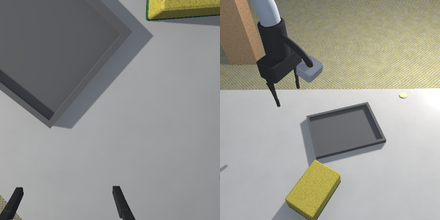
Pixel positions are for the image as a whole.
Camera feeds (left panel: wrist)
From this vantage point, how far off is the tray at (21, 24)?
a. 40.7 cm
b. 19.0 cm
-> b
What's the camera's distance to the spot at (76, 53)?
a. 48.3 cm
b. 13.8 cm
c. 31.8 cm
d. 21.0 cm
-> d
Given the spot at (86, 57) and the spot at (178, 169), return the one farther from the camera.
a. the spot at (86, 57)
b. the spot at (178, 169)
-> b
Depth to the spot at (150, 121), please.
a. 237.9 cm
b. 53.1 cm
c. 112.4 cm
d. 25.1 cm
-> d
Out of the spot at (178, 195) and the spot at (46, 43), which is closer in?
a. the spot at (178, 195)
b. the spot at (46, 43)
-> b
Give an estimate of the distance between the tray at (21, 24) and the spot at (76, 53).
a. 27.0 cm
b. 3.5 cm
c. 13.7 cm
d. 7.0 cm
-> d
